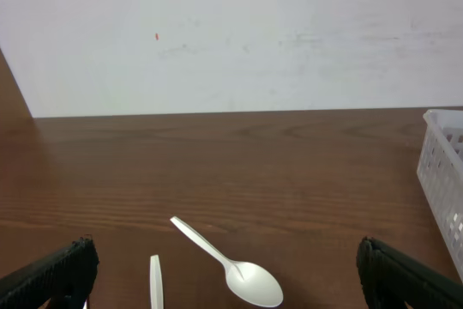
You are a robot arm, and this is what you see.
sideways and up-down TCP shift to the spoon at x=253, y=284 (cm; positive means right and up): [3, -15]
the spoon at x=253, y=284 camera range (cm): 26
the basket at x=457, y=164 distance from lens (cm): 26
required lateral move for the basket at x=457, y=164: right
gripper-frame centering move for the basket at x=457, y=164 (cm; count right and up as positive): [22, -5]
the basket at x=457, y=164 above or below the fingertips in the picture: above
